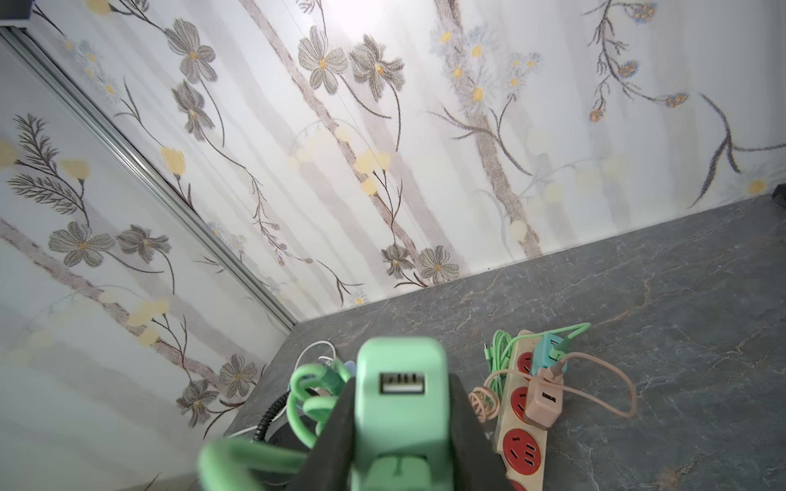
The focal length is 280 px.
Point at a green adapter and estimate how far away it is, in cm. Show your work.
Location: (402, 393)
Endpoints: (354, 414), (450, 414)
Size in the image = 450 - 354 = 96 px
True size: about 2.5 cm
Distance from the camera = focal length * true size / size in the image = 280 * 2.5 / 96 = 7.3 cm
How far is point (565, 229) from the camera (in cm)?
53.5
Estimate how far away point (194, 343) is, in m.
0.746
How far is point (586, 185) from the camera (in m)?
0.487
